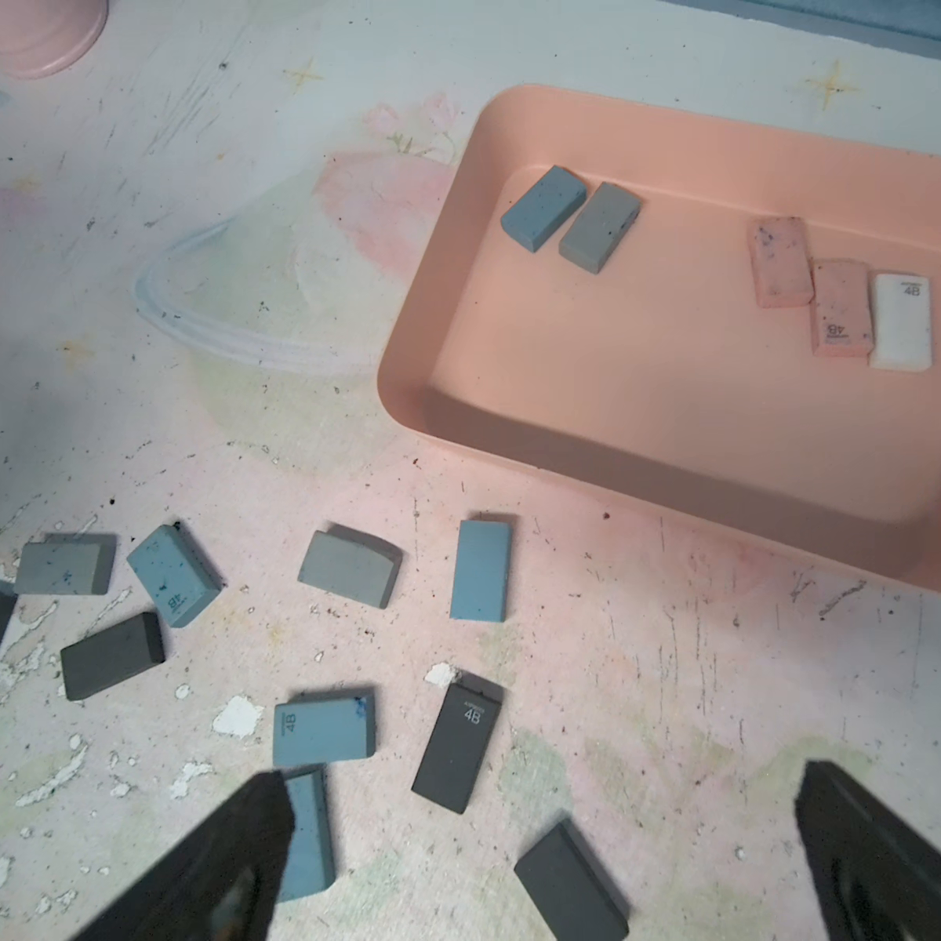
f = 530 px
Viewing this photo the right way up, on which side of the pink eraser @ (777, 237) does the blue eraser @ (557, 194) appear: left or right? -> Left.
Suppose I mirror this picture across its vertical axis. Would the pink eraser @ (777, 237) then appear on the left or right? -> Left.
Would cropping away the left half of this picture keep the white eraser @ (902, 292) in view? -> Yes.
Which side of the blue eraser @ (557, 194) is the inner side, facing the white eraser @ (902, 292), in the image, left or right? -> Right.
